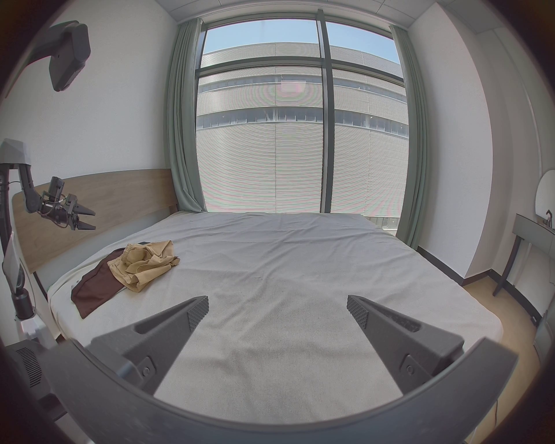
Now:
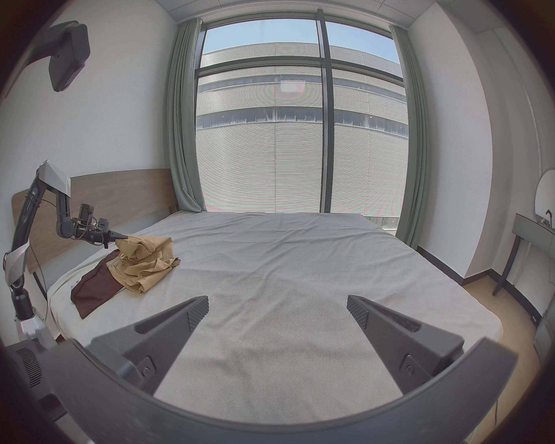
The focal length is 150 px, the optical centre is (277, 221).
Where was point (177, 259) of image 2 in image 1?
[176, 258]
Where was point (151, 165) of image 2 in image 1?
[152, 165]
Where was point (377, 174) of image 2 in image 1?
[378, 174]
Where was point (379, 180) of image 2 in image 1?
[379, 180]
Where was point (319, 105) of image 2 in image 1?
[319, 105]
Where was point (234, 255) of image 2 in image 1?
[234, 255]
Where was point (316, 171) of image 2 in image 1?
[317, 171]
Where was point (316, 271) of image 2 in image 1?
[316, 272]
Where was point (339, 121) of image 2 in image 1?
[339, 121]
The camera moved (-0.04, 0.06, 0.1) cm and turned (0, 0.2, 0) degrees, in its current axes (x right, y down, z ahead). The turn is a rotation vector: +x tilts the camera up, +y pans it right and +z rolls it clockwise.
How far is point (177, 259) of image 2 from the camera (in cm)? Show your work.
Same point in image 1: (176, 258)
Lens distortion: too large to triangulate
Depth by eye ~ 58.4 cm
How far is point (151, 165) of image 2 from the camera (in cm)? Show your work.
Same point in image 1: (152, 165)
Lens distortion: too large to triangulate
Depth by eye ~ 112.7 cm
